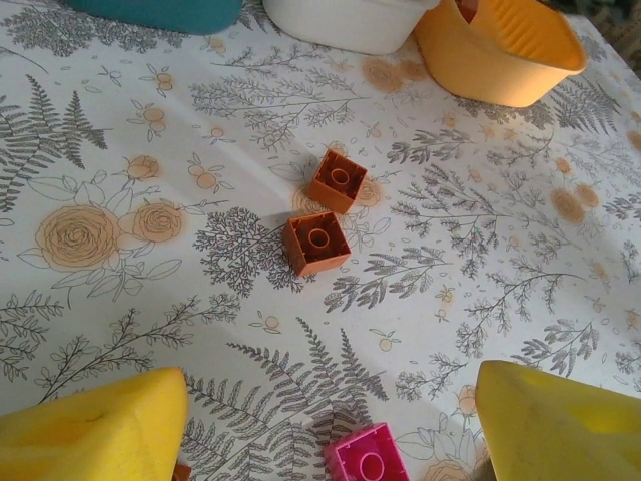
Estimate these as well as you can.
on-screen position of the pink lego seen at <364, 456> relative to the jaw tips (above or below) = Below
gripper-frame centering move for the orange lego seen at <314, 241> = Left 0.01 metres and down 0.04 metres
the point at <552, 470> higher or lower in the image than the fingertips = Lower
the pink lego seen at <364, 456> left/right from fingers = Right 0.02 metres
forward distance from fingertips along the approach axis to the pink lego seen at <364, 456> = 0.06 metres
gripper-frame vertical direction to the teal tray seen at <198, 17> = Up
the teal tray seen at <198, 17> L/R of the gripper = Left
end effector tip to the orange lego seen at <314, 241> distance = 0.16 metres
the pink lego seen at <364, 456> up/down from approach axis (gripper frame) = Down 0.11 metres
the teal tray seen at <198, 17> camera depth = 0.29 metres
